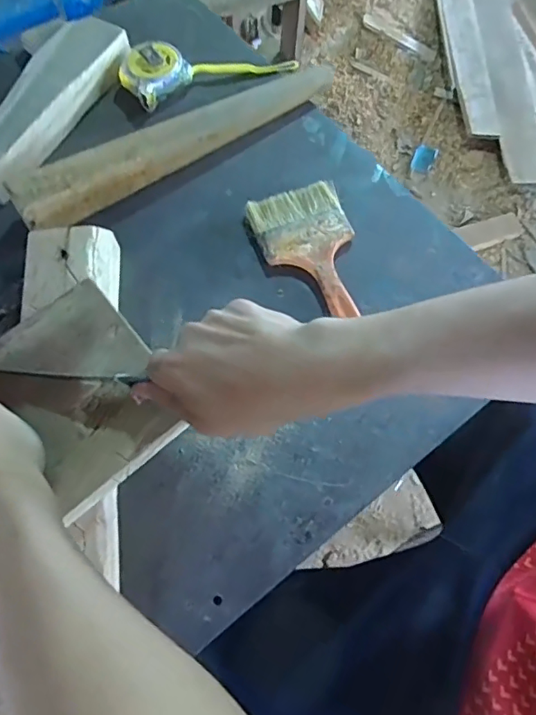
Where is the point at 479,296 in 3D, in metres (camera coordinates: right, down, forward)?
(0.124, -0.036, 0.299)

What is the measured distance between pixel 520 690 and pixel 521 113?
172.7 centimetres

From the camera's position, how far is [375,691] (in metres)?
0.420

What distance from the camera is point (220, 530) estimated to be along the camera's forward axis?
40.0 cm

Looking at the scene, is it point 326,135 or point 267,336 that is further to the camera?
point 326,135

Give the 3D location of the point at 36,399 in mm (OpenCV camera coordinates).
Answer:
(-167, 30, 377)

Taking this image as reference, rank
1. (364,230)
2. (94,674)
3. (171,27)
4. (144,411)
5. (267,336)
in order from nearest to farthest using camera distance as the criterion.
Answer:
(94,674) < (267,336) < (144,411) < (364,230) < (171,27)

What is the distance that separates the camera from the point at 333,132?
1.839 ft

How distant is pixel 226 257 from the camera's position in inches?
19.70

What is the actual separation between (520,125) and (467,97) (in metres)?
0.196

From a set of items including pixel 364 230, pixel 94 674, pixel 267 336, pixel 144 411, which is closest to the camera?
pixel 94 674

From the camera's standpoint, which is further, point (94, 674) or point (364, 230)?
point (364, 230)

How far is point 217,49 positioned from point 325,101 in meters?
1.137

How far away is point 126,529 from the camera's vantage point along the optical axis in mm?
395

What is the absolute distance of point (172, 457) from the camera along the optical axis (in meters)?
0.421

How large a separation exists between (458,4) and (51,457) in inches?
81.47

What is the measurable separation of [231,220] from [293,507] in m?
0.284

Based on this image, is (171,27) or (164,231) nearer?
(164,231)

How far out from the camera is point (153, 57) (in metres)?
0.562

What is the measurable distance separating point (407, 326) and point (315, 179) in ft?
0.988

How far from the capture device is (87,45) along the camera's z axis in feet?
1.789

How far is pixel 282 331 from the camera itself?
1.033 feet

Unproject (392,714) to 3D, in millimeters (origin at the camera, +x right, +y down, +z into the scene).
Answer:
(96, 275, 404)
